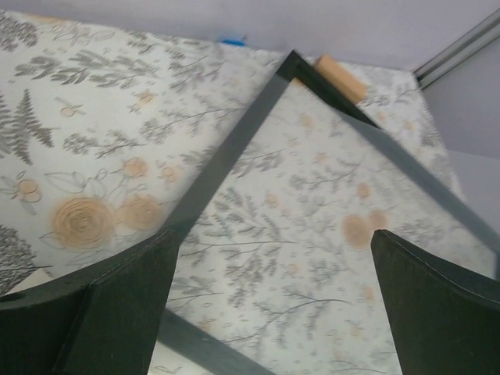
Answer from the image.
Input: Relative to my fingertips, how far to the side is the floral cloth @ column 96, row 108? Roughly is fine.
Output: 149 millimetres left
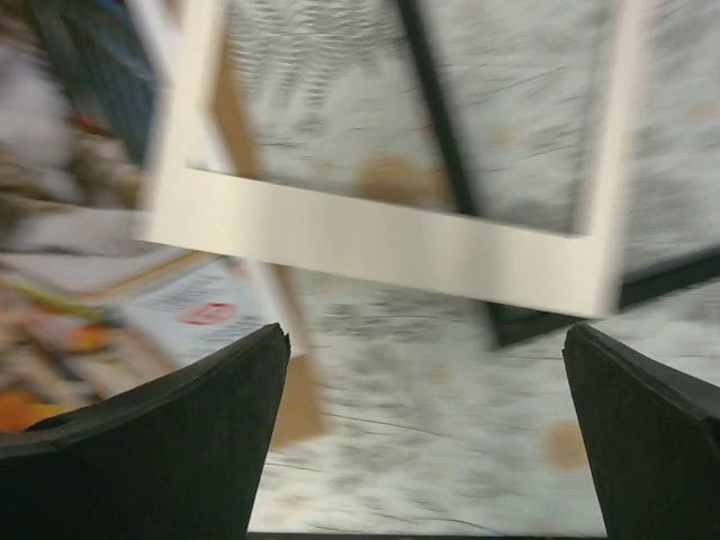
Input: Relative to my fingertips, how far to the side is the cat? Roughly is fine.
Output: 259 millimetres left
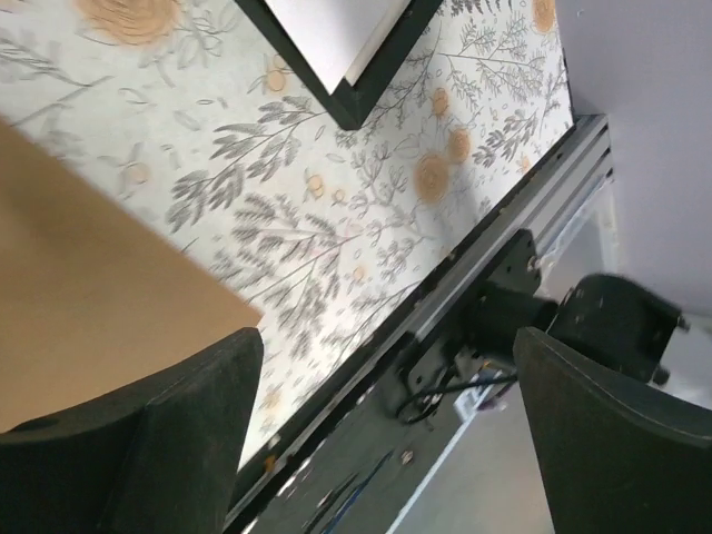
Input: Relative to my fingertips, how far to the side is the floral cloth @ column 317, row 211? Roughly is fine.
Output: 46 millimetres left
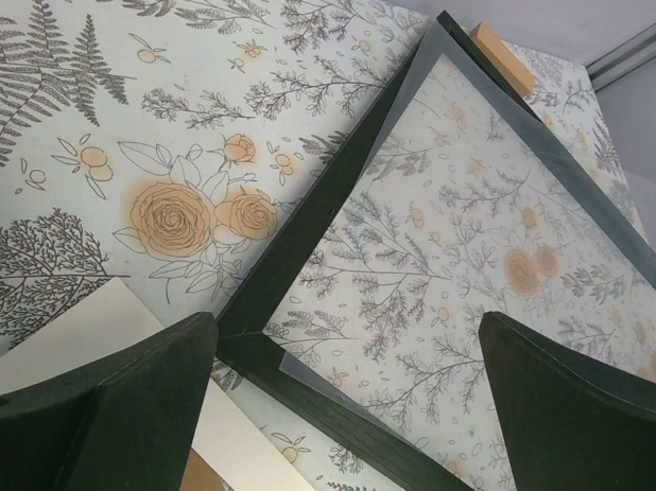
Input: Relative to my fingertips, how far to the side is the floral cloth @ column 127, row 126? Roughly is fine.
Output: 109 millimetres left
